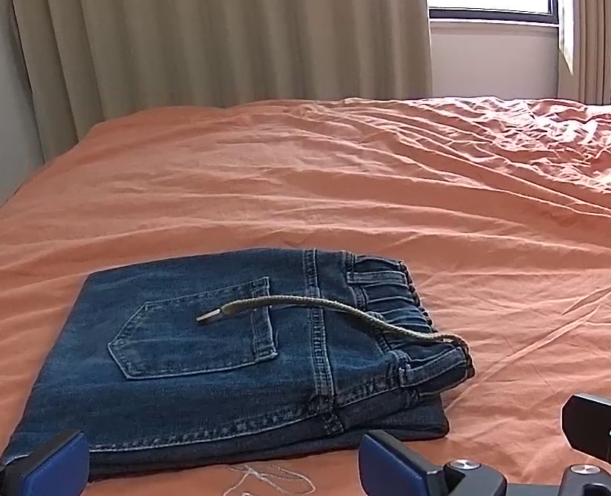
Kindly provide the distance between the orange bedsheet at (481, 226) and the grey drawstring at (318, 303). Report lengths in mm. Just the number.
331
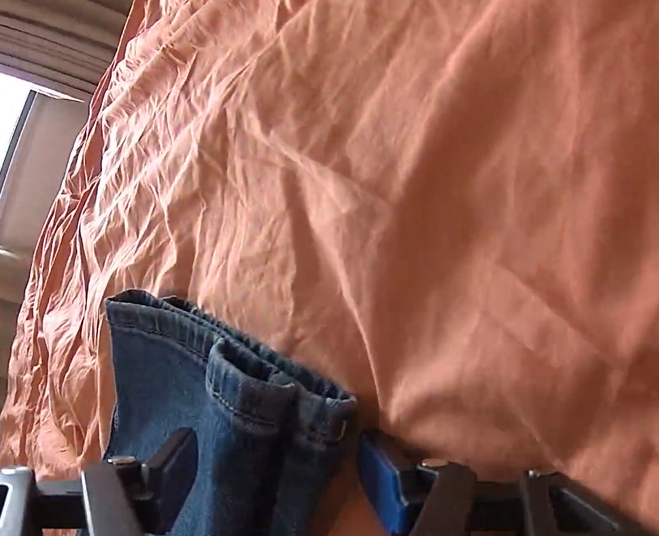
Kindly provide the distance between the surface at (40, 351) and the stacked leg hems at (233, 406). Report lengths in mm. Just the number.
554
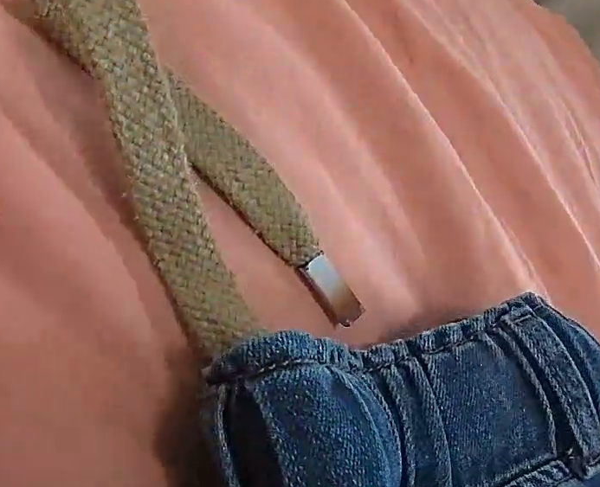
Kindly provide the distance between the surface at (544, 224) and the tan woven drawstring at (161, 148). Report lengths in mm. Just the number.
197
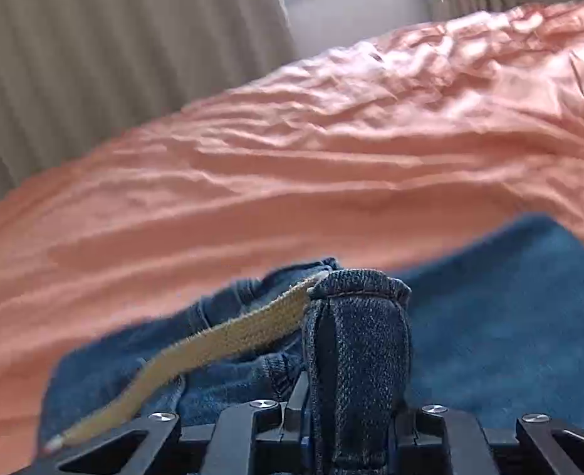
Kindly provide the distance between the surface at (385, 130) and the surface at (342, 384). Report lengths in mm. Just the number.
475
